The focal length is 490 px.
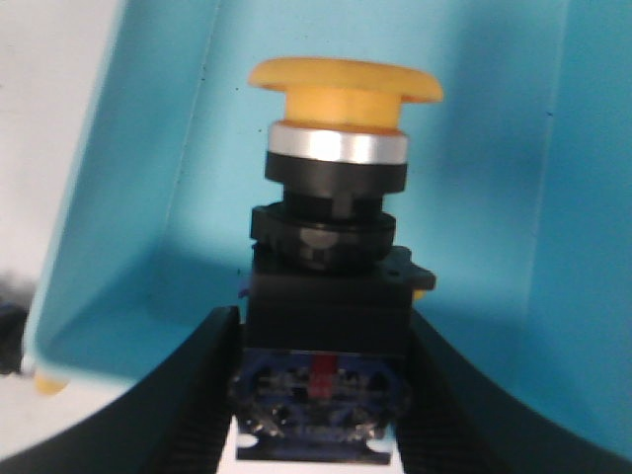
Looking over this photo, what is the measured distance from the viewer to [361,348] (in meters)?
0.097

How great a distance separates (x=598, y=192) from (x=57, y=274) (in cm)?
24.4

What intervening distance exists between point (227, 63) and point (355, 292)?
248 mm

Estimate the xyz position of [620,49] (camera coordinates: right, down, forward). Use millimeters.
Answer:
(151, -86, 241)

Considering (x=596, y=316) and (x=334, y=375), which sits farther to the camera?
(x=596, y=316)

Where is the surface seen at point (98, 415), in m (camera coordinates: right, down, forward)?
(-0.031, 0.027, 0.070)

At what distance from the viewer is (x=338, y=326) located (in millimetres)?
95

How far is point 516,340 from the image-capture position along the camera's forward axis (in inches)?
11.17

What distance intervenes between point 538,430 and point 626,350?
161mm

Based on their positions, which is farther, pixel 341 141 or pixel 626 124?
pixel 626 124

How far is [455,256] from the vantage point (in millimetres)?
291

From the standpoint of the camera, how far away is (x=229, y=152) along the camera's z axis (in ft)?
0.981

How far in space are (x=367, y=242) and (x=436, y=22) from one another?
0.849 ft

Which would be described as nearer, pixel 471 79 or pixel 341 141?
pixel 341 141

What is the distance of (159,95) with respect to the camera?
0.252 metres

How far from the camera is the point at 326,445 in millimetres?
101

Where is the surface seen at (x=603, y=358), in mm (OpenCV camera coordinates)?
(123, 56, 208)

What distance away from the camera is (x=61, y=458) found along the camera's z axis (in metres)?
0.058

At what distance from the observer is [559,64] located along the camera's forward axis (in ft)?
0.978

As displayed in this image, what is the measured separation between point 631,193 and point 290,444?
191mm

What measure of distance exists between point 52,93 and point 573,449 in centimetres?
33.1

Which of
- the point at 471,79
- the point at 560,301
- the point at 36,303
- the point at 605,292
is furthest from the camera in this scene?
the point at 471,79

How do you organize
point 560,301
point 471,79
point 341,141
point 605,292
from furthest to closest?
point 471,79 → point 560,301 → point 605,292 → point 341,141
